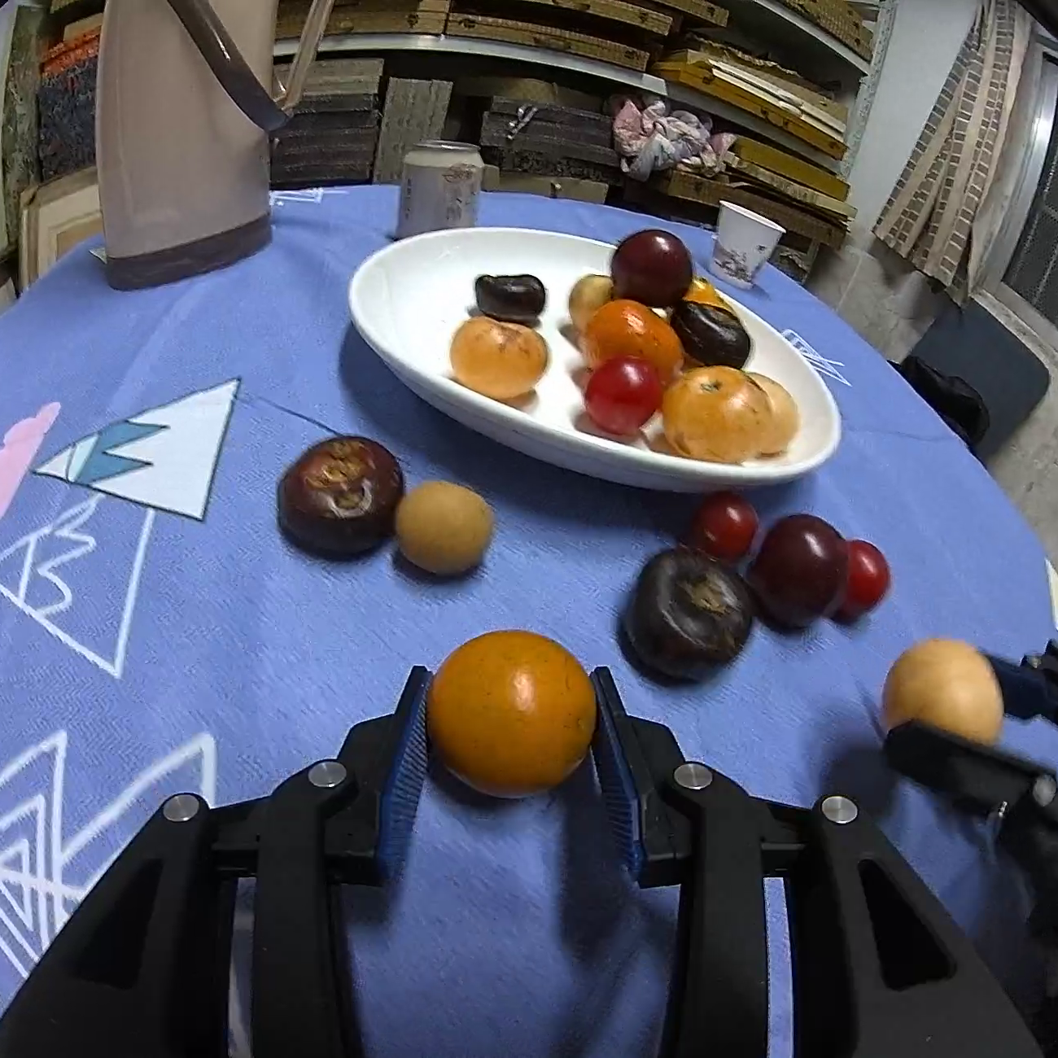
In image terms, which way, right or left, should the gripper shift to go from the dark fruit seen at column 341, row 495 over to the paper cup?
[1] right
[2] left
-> [1] right
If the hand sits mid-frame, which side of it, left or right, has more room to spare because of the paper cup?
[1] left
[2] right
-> [1] left
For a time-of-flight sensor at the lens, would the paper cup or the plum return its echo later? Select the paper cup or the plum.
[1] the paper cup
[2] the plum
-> [1] the paper cup
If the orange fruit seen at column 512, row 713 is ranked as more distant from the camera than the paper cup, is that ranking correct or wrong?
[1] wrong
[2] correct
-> [1] wrong
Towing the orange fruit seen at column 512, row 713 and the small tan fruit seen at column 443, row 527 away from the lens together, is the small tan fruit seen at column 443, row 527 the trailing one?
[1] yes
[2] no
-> [2] no
